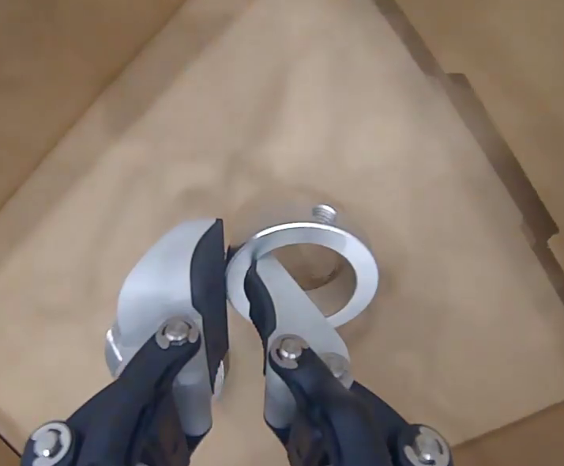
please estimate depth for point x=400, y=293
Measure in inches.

approximately 6 inches

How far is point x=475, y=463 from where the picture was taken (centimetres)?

approximately 16 centimetres

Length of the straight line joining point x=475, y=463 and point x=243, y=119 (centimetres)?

approximately 16 centimetres

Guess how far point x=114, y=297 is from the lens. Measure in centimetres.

approximately 16 centimetres

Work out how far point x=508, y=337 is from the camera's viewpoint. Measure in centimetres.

approximately 15 centimetres

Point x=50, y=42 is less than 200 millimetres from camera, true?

yes

